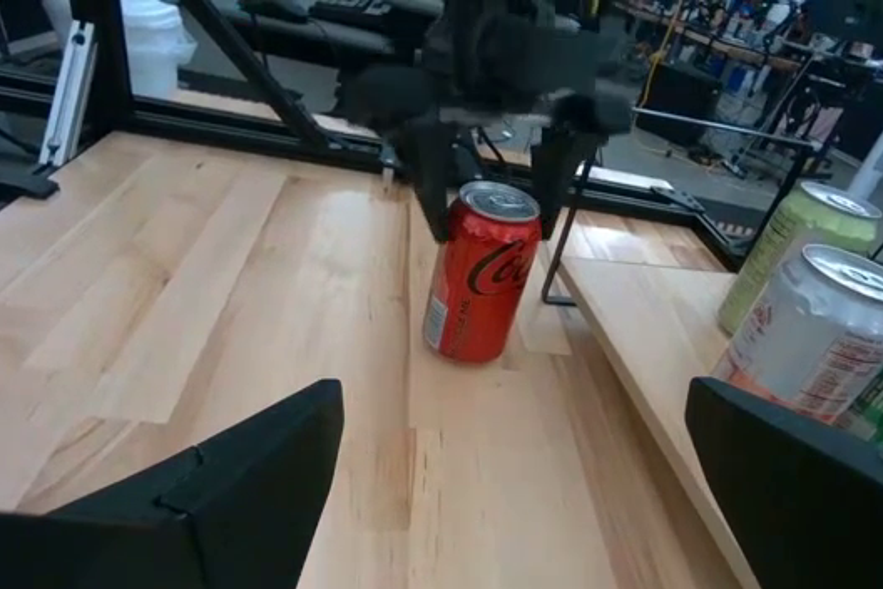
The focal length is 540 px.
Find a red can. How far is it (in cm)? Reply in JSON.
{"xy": [480, 273], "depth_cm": 35.6}
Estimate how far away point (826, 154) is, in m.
4.235
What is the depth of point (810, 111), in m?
4.352
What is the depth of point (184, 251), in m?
0.442
